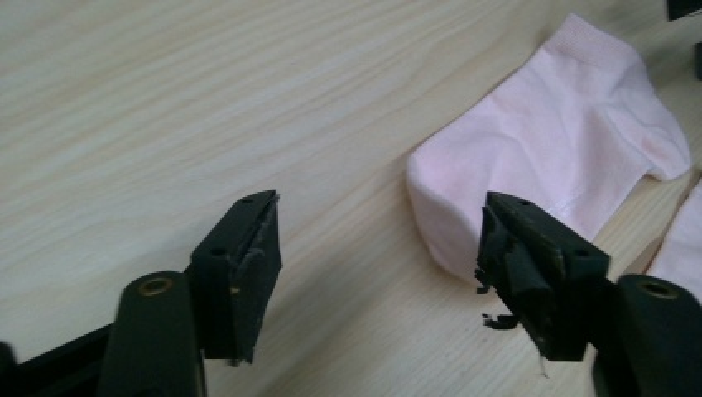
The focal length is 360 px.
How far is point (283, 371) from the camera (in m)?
0.116
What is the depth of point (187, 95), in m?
0.145
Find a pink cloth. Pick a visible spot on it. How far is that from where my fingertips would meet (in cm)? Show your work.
Where the fingertips would meet: at (383, 219), depth ≈ 11.2 cm
Pink cloth: at (557, 144), depth ≈ 17.5 cm
Forward = object depth − fingertip depth = 17.5 − 11.2 = 6.3 cm
Right of the fingertips ≈ 9.1 cm
Down from the fingertips ≈ -3.3 cm
Total distance = √(forward² + right² + down²) = √(6.3² + 9.1² + (-3.3)²) = 11.5 cm
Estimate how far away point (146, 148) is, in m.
0.133
